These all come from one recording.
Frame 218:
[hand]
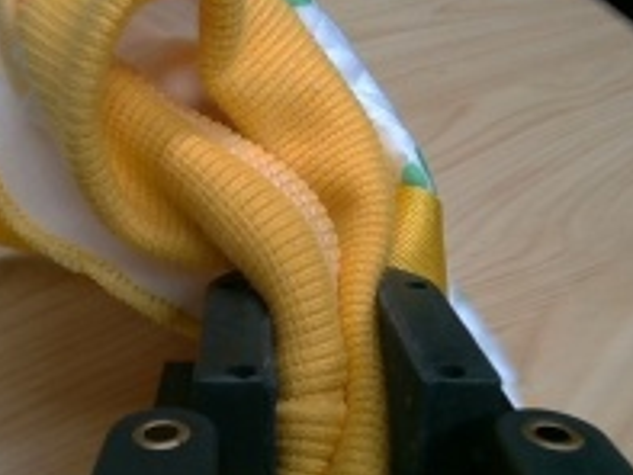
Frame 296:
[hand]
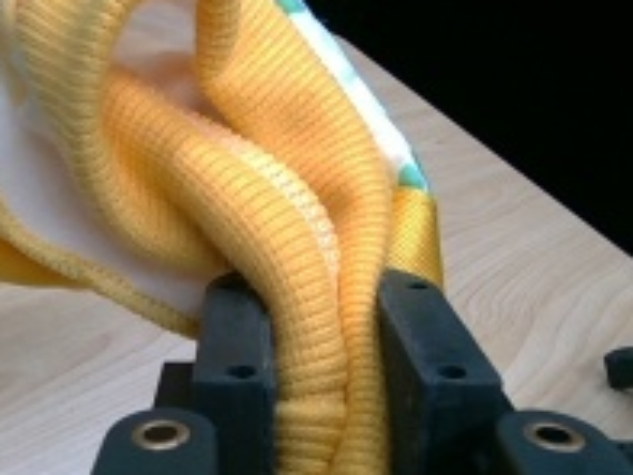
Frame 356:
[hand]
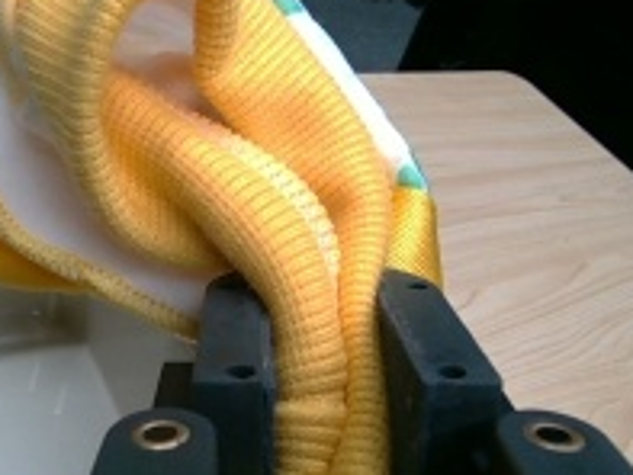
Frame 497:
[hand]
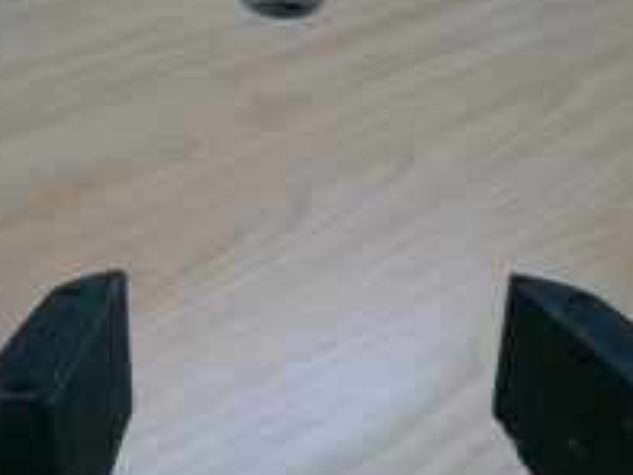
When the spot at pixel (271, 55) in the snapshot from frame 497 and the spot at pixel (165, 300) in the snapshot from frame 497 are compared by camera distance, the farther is the spot at pixel (271, 55) in the snapshot from frame 497.
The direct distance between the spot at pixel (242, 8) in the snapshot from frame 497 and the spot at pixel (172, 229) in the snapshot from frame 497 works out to 7 in.
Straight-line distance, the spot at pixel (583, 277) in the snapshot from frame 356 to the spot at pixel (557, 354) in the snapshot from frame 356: 4 in.
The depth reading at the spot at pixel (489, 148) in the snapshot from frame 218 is 12 in.
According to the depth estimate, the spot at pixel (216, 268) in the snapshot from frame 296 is 4 in from the camera.
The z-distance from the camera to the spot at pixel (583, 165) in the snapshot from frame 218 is 13 in.
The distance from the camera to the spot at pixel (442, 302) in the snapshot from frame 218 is 4 in.
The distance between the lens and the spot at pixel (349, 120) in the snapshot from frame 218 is 4 in.
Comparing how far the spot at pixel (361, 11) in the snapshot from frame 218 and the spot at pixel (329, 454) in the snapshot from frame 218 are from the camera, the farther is the spot at pixel (361, 11) in the snapshot from frame 218.
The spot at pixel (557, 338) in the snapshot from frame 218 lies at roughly 10 in from the camera.
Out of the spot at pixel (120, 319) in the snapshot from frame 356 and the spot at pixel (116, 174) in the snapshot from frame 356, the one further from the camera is the spot at pixel (120, 319) in the snapshot from frame 356.
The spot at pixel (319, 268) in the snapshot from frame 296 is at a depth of 4 in.
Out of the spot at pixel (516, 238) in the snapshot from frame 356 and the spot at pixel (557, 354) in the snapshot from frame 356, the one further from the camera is the spot at pixel (516, 238) in the snapshot from frame 356.
